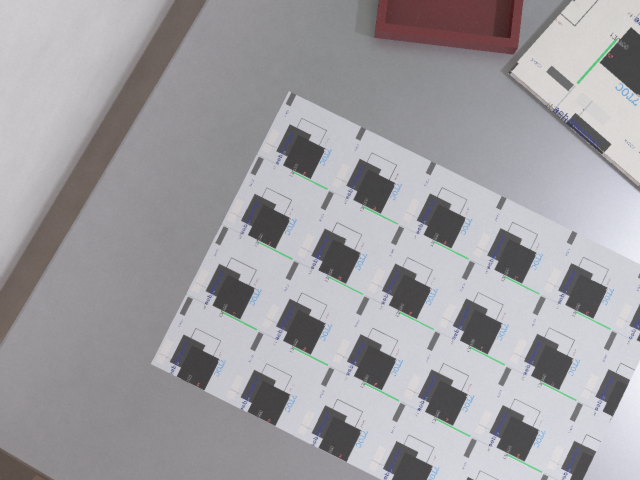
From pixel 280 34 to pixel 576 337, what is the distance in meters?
0.292

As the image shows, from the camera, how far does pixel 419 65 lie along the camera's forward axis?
94.8 centimetres

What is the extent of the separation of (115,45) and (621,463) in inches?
17.34

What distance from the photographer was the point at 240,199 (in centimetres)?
94.0

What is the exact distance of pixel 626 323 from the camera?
0.933m

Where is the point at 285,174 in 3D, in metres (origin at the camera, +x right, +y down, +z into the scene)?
(-0.024, -0.045, 0.941)

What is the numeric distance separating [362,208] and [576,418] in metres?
0.204

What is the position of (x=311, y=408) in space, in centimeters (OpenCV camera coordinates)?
(-0.6, 11.4, 92.8)

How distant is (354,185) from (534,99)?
0.454 feet

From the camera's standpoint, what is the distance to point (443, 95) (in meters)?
0.946

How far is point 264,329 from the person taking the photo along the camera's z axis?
36.71 inches

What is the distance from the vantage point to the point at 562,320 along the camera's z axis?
93.3 cm

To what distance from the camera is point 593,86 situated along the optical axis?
93.7 cm

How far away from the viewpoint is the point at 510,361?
0.931m

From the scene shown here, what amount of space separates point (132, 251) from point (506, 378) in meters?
0.270

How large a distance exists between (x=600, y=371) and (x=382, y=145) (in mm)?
214

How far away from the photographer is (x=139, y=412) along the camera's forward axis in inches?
36.53

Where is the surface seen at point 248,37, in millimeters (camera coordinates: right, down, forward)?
(-50, -141, 949)
